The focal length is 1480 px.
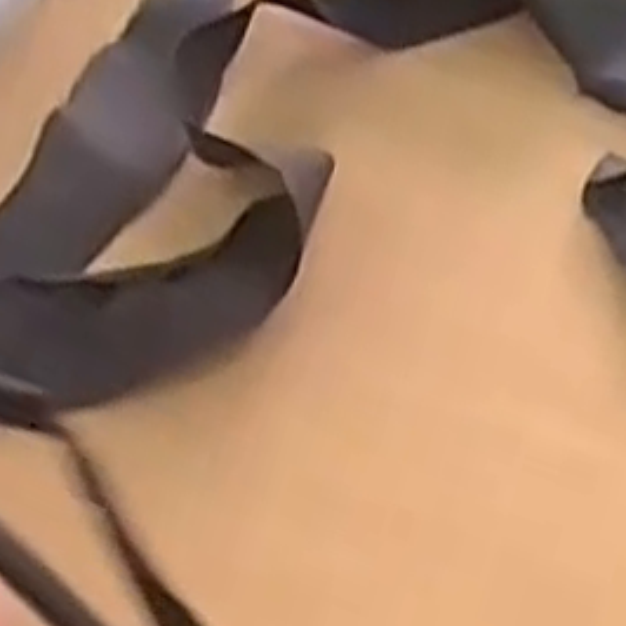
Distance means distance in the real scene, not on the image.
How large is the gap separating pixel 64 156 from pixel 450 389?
3.95 inches

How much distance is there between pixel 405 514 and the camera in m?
0.27

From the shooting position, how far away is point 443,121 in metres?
0.32

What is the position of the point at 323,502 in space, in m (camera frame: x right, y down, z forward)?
(0.002, 0.034, 0.269)

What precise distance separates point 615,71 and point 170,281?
10.3 centimetres

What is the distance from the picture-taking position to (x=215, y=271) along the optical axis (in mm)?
307

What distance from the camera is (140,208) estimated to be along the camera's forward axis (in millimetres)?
320

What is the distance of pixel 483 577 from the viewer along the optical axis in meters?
0.27

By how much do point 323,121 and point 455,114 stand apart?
2.8cm

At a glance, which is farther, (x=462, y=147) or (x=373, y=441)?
(x=462, y=147)

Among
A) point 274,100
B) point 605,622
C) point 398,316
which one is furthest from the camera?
point 274,100

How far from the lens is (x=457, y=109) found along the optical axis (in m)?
0.32

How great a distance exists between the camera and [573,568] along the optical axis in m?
0.27

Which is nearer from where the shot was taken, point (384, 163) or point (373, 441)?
point (373, 441)

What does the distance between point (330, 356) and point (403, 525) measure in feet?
0.13

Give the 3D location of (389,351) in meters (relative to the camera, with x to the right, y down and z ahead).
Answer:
(0.015, 0.007, 0.288)

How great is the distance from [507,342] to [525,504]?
3.5cm

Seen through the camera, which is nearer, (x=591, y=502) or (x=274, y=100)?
(x=591, y=502)

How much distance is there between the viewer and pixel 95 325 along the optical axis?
0.30 meters

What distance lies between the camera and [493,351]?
11.34 inches

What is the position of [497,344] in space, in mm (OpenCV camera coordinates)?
(36, 6, 289)

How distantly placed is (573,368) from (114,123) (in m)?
0.11

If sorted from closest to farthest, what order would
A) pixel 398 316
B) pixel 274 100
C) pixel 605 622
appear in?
pixel 605 622
pixel 398 316
pixel 274 100
